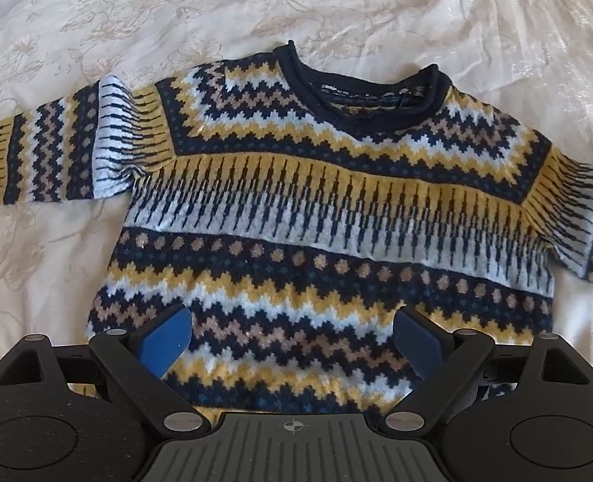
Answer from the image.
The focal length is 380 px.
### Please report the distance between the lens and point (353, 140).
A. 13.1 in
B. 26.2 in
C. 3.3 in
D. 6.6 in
A

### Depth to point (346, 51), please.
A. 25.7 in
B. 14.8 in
B

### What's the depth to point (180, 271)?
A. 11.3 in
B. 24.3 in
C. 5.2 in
A

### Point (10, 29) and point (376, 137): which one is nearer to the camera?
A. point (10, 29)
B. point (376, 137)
B

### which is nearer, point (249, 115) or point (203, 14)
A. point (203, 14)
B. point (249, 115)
B

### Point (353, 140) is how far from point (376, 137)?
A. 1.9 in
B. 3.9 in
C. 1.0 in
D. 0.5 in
C

